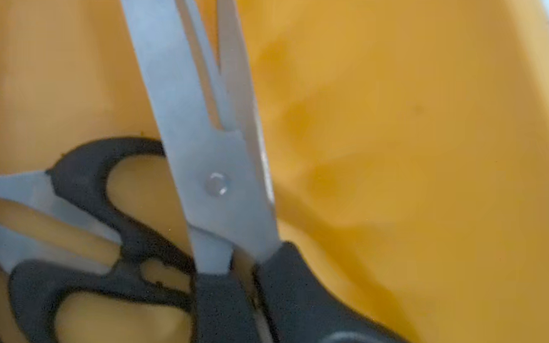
Point x=542, y=135 is at a depth of 7.2 cm.
Between point x=16, y=207 and point x=28, y=102, the distance is 2.5 cm.
Point x=16, y=207 is at a depth of 9.0 cm.
The real-world distance between point x=542, y=135 and point x=151, y=309 is approximately 8.3 cm.
